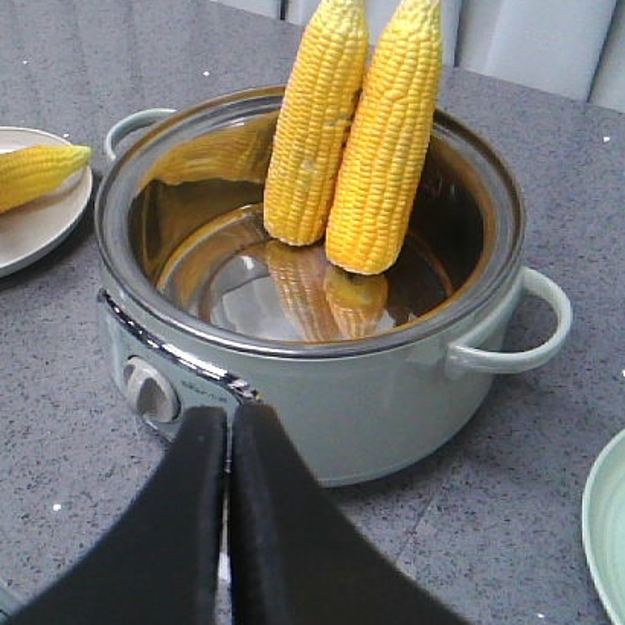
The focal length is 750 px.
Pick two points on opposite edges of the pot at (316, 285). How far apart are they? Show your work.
Actual span ≈ 23.1 cm
Edge pixels: (100, 294), (545, 277)
Apparent span = √((545 - 100)² + (294 - 277)²) = 445 px
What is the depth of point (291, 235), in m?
0.503
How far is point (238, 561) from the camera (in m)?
0.095
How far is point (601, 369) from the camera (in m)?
0.488
